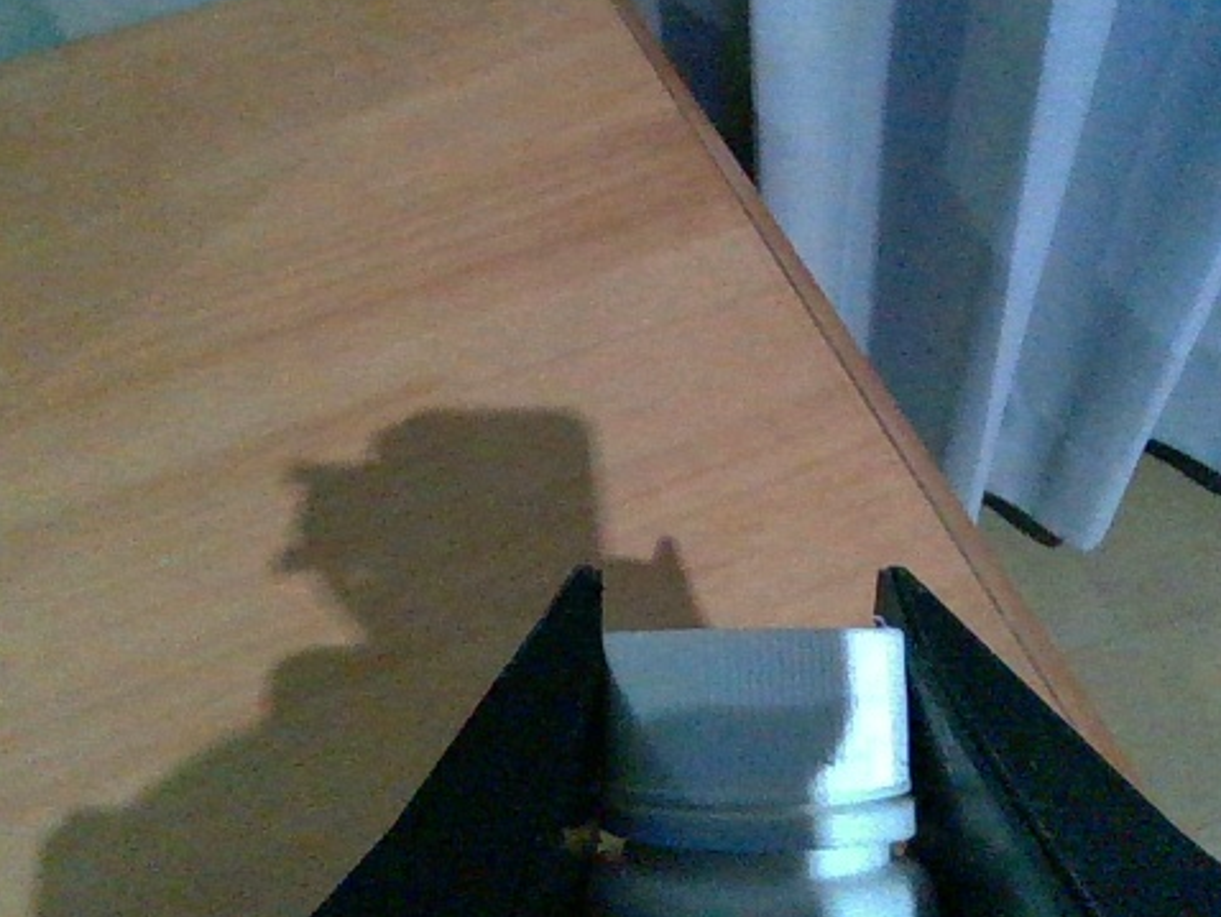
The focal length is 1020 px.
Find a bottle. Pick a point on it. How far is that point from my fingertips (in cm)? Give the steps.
Where the fingertips would meet: at (732, 608), depth ≈ 10.0 cm
Bottle: at (762, 816), depth ≈ 7.8 cm
Forward = object depth - fingertip depth = 7.8 - 10.0 = -2.2 cm
Right of the fingertips ≈ 0.1 cm
Down from the fingertips ≈ 1.1 cm
Total distance = sqrt(forward^2 + right^2 + down^2) = sqrt((-2.2)^2 + 0.1^2 + 1.1^2) = 2.5 cm
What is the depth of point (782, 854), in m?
0.078
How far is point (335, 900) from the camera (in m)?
0.063
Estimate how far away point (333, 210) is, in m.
0.310
